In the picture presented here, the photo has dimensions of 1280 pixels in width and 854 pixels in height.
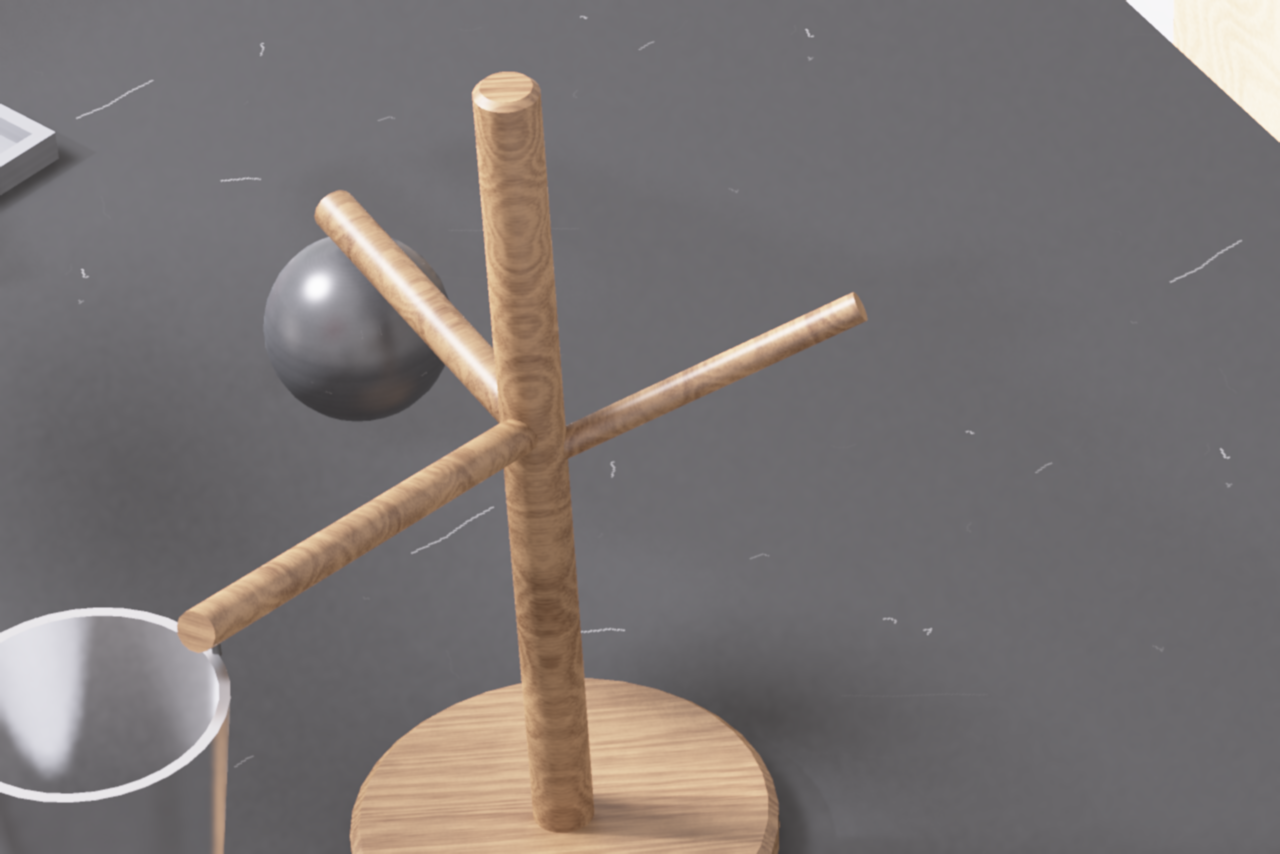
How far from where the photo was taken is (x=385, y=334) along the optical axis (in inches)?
63.25

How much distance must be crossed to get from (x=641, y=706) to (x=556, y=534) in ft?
0.421

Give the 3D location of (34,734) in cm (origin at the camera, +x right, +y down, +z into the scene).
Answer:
(-15.9, 8.1, 142.9)

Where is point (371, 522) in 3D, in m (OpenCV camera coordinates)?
(-0.072, 0.026, 1.461)

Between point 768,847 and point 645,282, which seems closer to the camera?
point 768,847

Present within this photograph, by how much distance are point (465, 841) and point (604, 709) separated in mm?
71

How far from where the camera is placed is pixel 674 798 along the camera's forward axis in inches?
64.77

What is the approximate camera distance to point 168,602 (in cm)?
175.2

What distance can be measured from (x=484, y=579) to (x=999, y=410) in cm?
18.6

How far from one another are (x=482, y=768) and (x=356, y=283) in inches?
6.28

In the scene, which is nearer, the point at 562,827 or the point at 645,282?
the point at 562,827

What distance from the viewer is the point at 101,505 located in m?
1.793

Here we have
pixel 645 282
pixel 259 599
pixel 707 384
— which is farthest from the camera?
pixel 645 282

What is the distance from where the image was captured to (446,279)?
1.882 m

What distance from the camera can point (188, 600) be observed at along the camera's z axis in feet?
5.749

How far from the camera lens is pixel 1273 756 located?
1.667 metres

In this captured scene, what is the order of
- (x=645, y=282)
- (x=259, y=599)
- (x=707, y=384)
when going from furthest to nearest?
(x=645, y=282) → (x=707, y=384) → (x=259, y=599)

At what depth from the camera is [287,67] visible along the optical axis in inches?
78.30

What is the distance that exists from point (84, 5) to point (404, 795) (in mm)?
481

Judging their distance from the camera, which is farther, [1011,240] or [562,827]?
[1011,240]

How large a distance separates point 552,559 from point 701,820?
0.370 ft

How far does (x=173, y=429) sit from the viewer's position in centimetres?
182.3

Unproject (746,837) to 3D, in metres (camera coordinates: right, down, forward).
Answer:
(0.032, 0.123, 1.630)
